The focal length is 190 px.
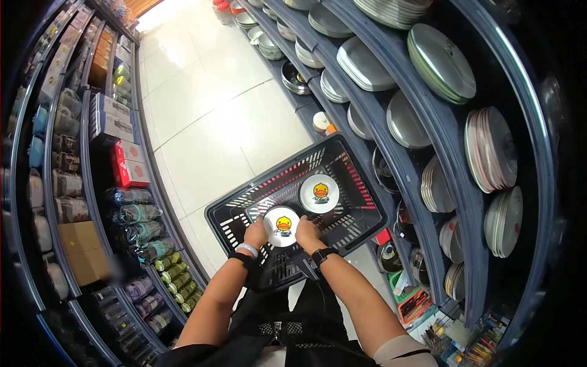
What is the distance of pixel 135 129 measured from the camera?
3.698 feet

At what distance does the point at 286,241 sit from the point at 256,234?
14.2 centimetres

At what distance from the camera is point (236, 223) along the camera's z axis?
2.036 feet

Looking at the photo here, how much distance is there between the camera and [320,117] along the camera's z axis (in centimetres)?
101.1

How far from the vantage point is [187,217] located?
3.967ft

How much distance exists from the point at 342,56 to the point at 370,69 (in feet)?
0.375

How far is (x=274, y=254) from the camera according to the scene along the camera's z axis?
2.336 ft

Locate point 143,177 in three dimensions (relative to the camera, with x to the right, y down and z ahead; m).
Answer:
(-0.963, 0.044, 1.016)

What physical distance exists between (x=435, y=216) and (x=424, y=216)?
5.2 cm

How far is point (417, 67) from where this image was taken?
0.861ft

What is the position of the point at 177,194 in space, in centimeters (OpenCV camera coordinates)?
(-80.5, 17.5, 123.6)

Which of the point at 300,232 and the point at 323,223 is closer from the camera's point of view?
the point at 300,232

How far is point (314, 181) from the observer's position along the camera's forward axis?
25.02 inches

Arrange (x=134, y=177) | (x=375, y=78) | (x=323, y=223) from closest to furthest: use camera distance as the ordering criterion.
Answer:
(x=375, y=78)
(x=323, y=223)
(x=134, y=177)

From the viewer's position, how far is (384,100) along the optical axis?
1.748 ft

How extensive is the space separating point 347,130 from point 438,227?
567 mm

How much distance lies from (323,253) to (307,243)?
0.064 metres

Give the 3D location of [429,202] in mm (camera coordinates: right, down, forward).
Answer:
(454, 97, 453)

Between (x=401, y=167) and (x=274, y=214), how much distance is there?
451mm

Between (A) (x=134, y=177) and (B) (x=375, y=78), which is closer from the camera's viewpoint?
(B) (x=375, y=78)

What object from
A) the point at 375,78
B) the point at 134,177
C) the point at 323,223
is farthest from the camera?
the point at 134,177

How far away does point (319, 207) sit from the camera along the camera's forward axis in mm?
611
